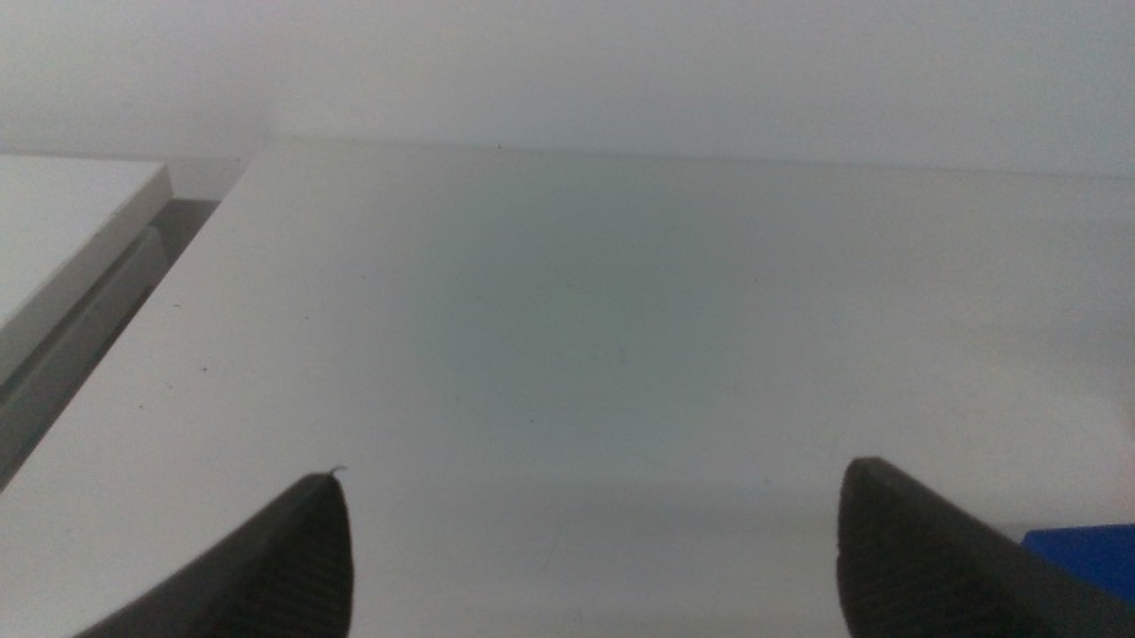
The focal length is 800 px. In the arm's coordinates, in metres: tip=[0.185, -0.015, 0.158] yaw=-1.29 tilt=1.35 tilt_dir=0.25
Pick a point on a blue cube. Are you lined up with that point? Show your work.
Blue cube: at (1084, 550)
Where the gripper would land if it went straight down: below the picture
Offset right in the picture: about 0.171 m
Offset up in the picture: about 0.086 m
Picture right, in the arm's axes = (cos(yaw), sin(yaw)) = (cos(-1.29), sin(-1.29)) = (0.277, -0.961)
Picture up, in the arm's axes = (-sin(yaw), cos(yaw)) = (0.961, 0.277)
Move = offset right * picture right + offset up * picture up = 0.171 * (0.277, -0.961) + 0.086 * (0.961, 0.277) = (0.130, -0.141) m
Target = tip + move = (0.185, -0.015) + (0.130, -0.141) = (0.315, -0.156) m
Distance to move = sqrt(0.130^2 + (-0.141)^2) = 0.192 m
Lined up (within 0.02 m)? 0.192 >= 0.02, so no
